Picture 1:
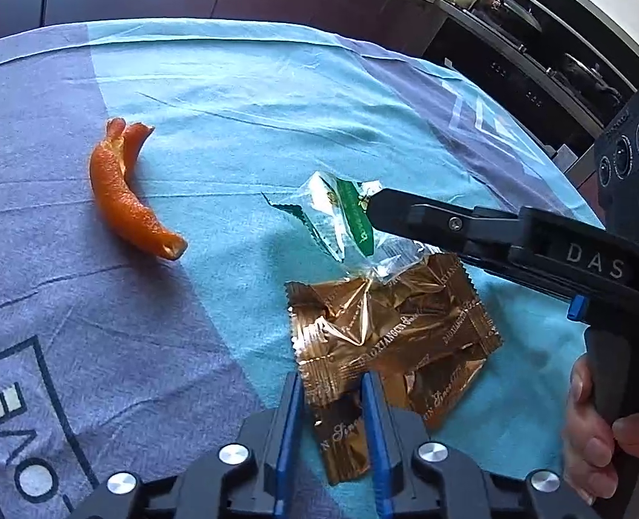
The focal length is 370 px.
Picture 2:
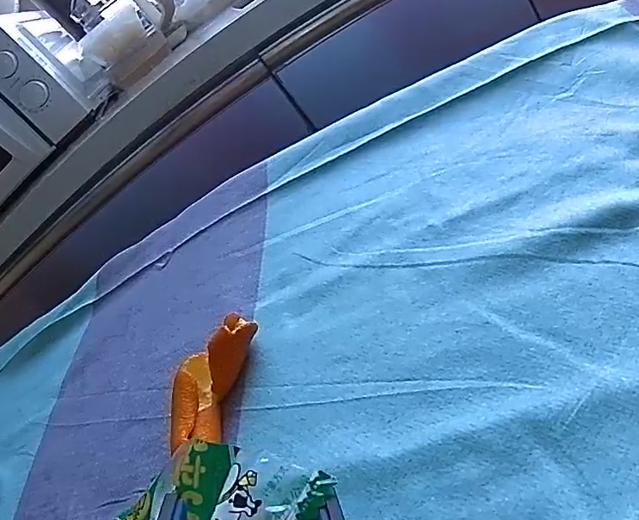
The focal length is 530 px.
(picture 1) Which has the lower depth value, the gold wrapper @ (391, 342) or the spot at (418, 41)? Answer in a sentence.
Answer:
The gold wrapper @ (391, 342) is the nearer one.
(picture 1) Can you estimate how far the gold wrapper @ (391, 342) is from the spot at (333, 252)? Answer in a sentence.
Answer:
I'd say 45mm.
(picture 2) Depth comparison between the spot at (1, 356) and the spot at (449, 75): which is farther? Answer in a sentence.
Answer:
I'd go with the spot at (1, 356).
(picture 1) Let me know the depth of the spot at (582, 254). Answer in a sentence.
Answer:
The depth is 96mm.
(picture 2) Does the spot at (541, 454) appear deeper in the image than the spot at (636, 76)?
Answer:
no
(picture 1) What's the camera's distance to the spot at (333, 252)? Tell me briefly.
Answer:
Roughly 157mm.
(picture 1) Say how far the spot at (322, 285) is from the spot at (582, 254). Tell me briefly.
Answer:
approx 97mm
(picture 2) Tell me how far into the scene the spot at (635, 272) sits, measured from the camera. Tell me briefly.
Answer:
Depth: 148mm.
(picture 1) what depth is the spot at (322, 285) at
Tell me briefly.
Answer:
148mm or so.
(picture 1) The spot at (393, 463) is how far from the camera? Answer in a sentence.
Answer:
Its depth is about 75mm.
